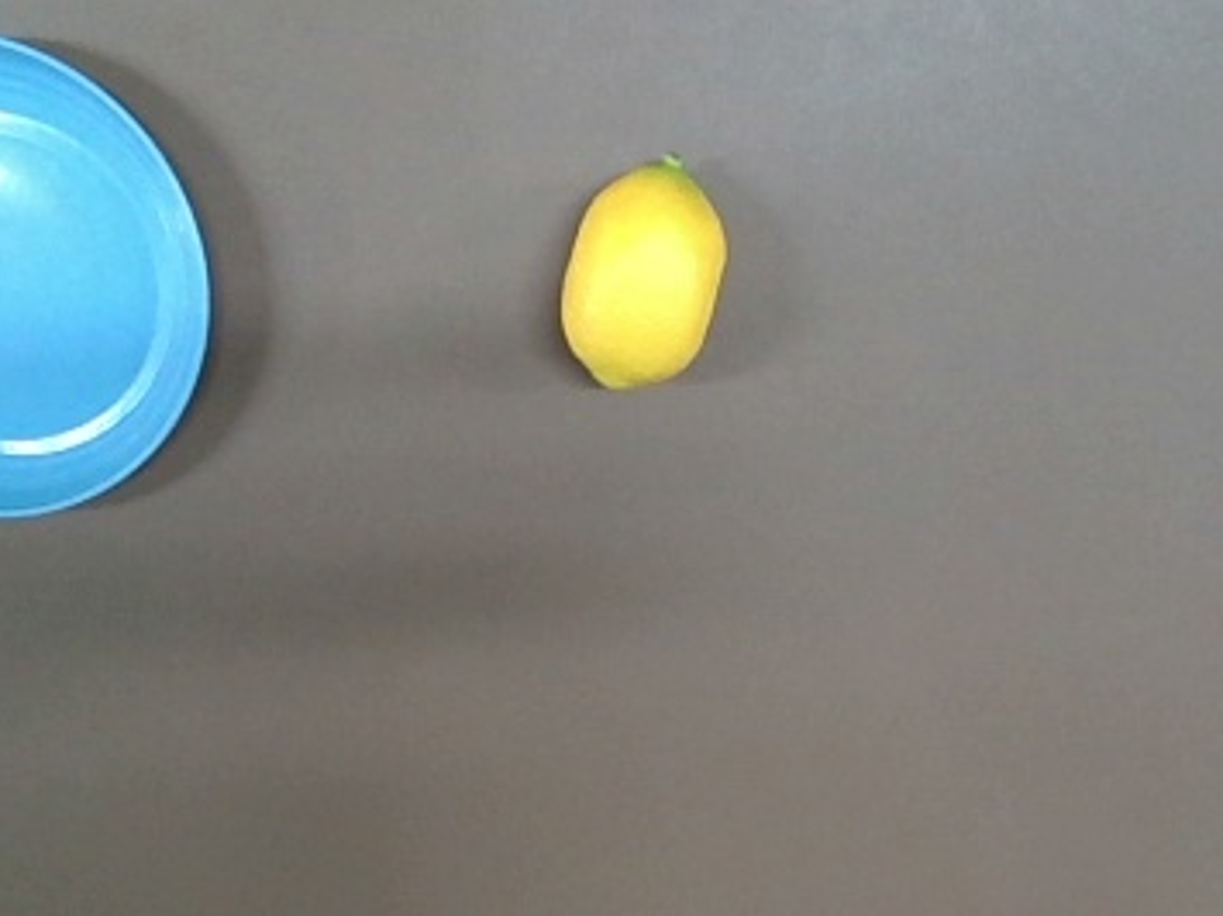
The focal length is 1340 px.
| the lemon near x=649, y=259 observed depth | 20 inches. |
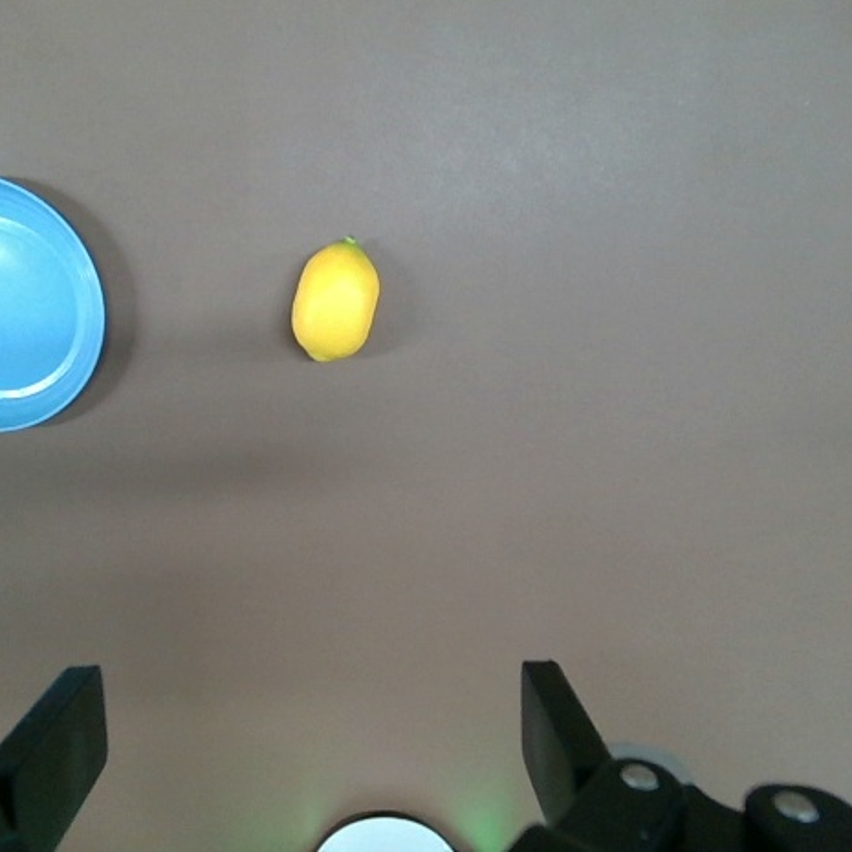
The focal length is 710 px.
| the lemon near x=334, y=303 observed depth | 20 inches. |
